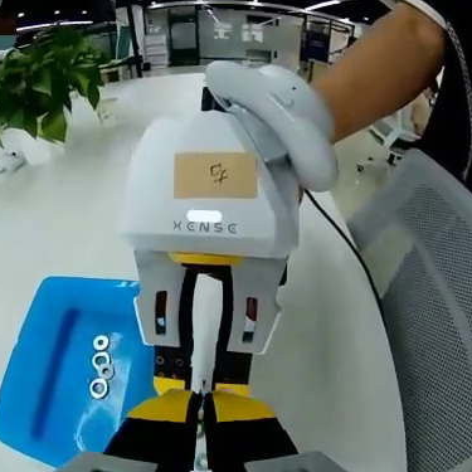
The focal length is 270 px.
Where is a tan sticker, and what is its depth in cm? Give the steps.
Pixel: (203, 175)
Edges: (175, 175), (256, 175)
Span in pixels = 256 - 175 = 81 px
Real span ≈ 2.5 cm
Distance = focal length · real span / span in pixels = 270 · 2.5 / 81 = 8.3 cm
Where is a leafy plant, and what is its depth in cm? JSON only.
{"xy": [27, 91], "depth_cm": 34.7}
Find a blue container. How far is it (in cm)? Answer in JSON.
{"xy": [47, 415], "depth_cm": 19.3}
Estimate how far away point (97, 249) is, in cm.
33.2
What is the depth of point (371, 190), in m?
1.71
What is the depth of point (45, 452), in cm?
14.7
